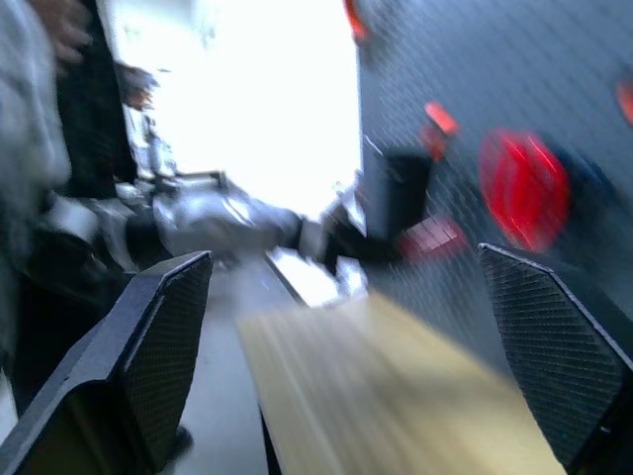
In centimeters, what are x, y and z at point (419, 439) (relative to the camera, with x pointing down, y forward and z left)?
(21.0, 40.0, -11.3)

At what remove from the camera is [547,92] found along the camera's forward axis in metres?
0.36

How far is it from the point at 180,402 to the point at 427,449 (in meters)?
0.38

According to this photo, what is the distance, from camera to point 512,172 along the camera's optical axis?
35.2 cm

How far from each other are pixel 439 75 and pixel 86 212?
18.09 inches

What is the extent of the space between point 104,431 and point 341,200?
411 mm

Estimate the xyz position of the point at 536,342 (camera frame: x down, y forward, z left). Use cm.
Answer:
(2.2, 8.0, -4.7)

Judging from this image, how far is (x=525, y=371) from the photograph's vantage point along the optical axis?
3.33 inches

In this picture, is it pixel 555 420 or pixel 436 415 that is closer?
pixel 555 420

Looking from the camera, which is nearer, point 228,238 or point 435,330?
point 228,238

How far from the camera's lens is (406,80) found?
1.905ft

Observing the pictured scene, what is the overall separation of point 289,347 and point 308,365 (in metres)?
0.06

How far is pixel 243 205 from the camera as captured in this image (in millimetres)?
440

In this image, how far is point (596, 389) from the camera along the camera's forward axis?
6.4 centimetres

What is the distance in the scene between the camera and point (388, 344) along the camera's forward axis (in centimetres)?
58.3

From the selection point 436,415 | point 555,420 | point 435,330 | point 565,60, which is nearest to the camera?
point 555,420

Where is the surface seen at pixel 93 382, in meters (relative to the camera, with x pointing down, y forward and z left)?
(0.022, 0.058, 0.033)

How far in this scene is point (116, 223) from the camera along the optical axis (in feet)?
1.35

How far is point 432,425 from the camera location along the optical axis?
1.376ft

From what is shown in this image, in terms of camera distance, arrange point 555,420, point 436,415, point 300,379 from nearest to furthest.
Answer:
point 555,420 < point 436,415 < point 300,379

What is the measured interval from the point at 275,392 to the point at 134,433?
1.517 feet

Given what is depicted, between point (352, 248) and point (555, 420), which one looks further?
point (352, 248)

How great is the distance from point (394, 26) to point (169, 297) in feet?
2.06
